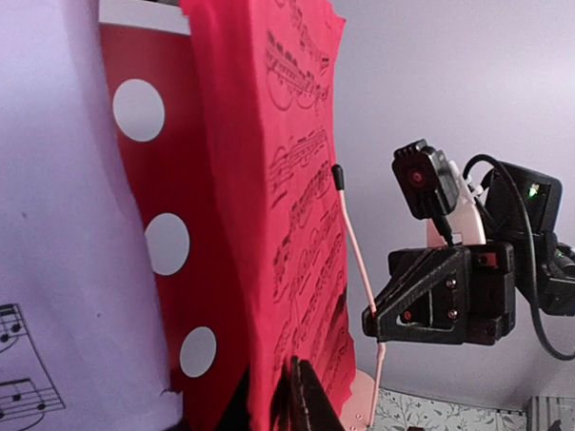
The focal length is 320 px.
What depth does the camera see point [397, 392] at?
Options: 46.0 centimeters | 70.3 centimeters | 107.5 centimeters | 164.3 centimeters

70.3 centimeters

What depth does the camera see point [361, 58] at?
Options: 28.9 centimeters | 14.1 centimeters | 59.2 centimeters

59.2 centimeters

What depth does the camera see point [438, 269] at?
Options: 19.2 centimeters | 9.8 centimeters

19.2 centimeters

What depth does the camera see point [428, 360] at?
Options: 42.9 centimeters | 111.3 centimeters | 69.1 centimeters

69.1 centimeters

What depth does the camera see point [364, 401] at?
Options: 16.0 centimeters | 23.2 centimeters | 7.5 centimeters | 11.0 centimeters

23.2 centimeters

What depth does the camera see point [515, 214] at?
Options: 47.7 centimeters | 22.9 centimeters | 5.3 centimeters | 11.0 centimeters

22.9 centimeters

